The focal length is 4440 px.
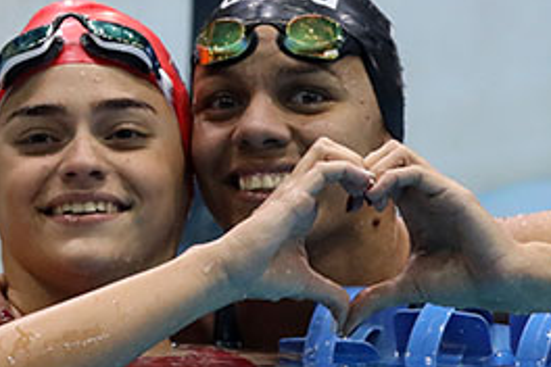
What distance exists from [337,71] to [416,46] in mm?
5991

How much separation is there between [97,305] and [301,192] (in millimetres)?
355

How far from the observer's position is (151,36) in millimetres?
7925

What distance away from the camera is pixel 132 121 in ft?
24.6

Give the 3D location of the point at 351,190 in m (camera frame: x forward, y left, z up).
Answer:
(6.88, -0.12, -0.01)

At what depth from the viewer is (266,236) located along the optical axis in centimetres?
670

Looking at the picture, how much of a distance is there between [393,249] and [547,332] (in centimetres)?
32

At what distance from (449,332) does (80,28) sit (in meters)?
0.92

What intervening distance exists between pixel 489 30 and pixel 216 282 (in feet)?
25.4

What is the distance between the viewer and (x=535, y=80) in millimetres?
14814

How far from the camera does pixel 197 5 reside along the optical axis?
12123 mm

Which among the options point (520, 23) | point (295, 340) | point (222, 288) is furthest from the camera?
point (520, 23)

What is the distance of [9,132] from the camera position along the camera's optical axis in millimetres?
7479

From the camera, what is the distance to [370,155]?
23.2 ft

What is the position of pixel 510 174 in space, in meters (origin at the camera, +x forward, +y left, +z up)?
(14.47, -0.77, 0.03)

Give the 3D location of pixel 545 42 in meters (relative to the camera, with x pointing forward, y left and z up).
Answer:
(14.89, -0.91, 0.47)

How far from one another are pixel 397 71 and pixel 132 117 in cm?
74

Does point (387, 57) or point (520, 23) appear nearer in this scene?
point (387, 57)

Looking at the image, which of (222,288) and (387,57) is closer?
(222,288)

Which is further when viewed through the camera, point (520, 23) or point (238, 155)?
point (520, 23)

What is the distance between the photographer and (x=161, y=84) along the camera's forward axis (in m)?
7.70

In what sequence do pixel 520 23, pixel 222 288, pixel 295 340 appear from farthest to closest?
pixel 520 23 → pixel 295 340 → pixel 222 288

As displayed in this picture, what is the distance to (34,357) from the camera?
6.79m
